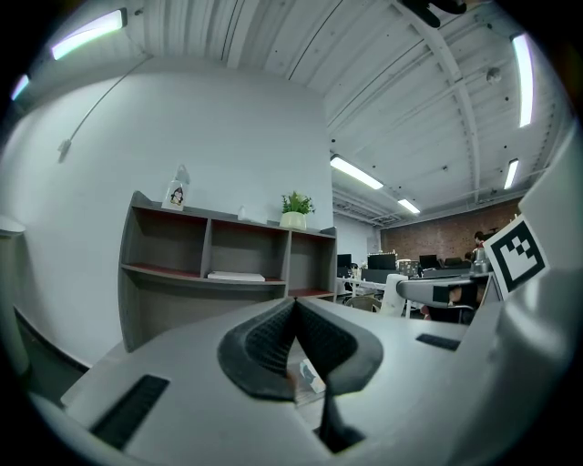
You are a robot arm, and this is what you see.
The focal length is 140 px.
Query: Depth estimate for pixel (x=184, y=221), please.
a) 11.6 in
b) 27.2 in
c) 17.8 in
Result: c)
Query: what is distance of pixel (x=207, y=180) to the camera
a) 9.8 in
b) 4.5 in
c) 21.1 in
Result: c)
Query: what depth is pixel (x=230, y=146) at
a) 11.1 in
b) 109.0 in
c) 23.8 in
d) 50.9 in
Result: c)
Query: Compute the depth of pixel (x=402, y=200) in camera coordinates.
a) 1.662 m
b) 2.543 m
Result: b)
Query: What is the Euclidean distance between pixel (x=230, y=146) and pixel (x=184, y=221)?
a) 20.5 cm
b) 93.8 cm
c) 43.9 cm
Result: c)
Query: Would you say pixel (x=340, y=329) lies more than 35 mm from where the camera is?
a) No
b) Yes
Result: b)
